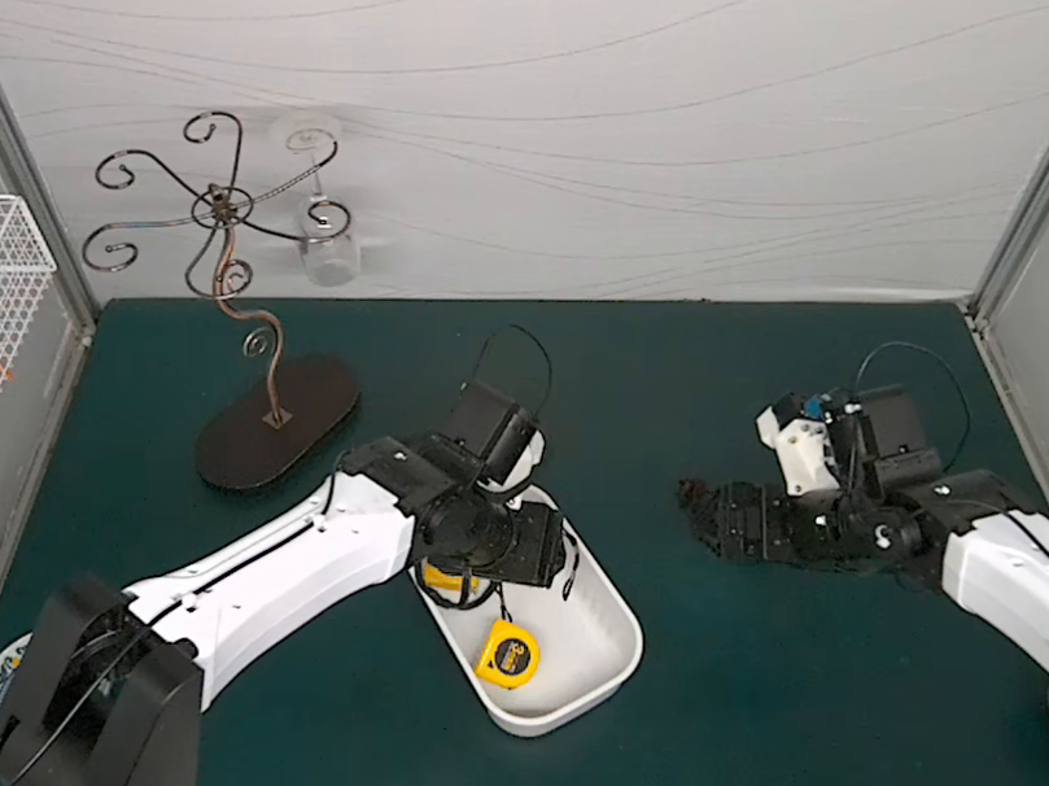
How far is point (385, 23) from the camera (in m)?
0.971
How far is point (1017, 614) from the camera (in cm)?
56.0
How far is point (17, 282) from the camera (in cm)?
76.3
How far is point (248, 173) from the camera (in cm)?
90.6
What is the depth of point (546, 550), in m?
0.766
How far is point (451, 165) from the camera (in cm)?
111.9
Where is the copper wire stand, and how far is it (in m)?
(311, 398), 1.088 m
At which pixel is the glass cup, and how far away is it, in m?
(330, 253), 1.027 m
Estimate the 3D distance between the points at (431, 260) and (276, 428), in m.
0.286
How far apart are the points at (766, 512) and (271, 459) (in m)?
0.561
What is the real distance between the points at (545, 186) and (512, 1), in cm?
23.9
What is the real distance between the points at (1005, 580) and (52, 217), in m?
1.051
